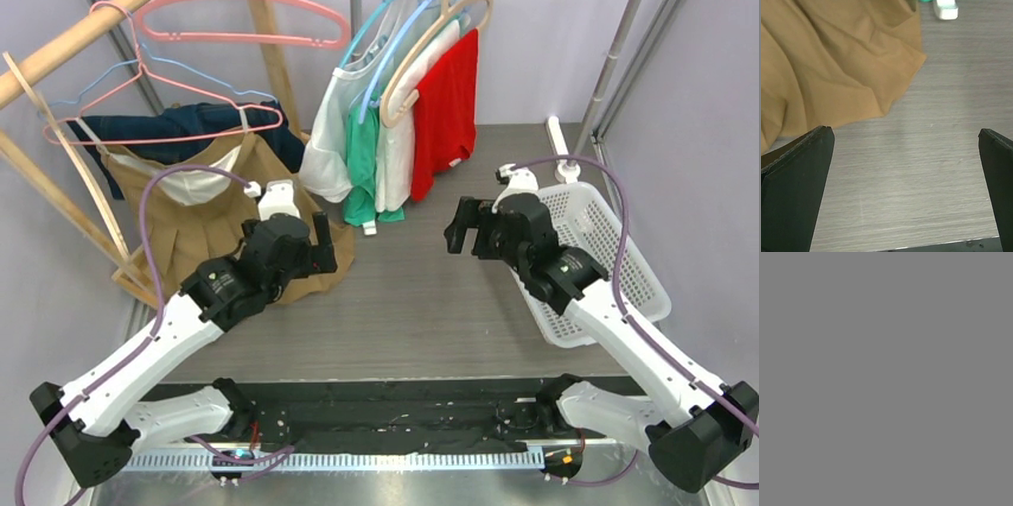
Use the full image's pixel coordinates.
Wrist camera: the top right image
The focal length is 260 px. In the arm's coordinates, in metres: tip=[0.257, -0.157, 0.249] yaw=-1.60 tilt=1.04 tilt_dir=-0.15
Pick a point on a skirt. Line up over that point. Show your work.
Skirt: pixel (786, 43)
Spot straight below the gripper: (876, 140)
Gap right in the image ~ -0.102 m
Gap up in the image ~ 0.098 m
Image right, in the arm's axes = (cos(yaw), sin(yaw)) = (cos(-1.60), sin(-1.60)) = (-0.029, -1.000)
Image up, in the arm's axes = (-sin(yaw), cos(yaw)) = (1.000, -0.029)
Move = gap right * image right + gap up * image up = -0.102 * (-0.029, -1.000) + 0.098 * (1.000, -0.029) = (0.101, 0.099) m
Goal = tip + move = (0.257, -0.157) + (0.101, 0.099) = (0.358, -0.058) m
Distance to move = sqrt(0.101**2 + 0.099**2) = 0.141 m
Lined up already (within 0.02 m)? 0.141 >= 0.02, so no
